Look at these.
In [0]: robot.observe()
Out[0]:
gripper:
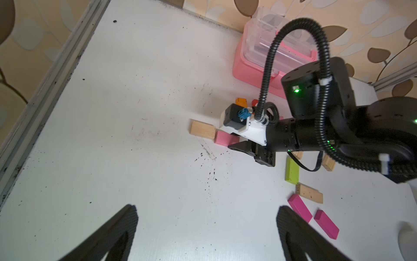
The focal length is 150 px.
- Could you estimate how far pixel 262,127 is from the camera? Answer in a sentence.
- It's about 10.4 inches away.
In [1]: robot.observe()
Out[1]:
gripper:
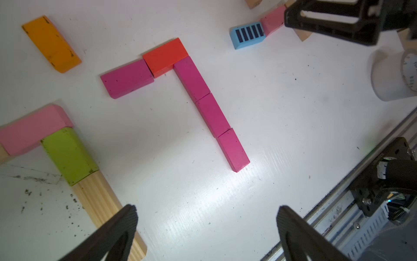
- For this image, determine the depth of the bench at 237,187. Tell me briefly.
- Looks like 9.2 inches.
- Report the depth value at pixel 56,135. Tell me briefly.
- 6.7 inches from the camera.
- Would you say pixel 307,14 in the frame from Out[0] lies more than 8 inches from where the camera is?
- Yes.
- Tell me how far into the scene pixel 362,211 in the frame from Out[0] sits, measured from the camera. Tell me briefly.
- Maybe 16.6 inches.
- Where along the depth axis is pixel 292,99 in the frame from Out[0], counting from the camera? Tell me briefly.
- 8.1 inches from the camera.
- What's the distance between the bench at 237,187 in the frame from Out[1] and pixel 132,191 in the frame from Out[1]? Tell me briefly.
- Straight line: 6.1 inches.
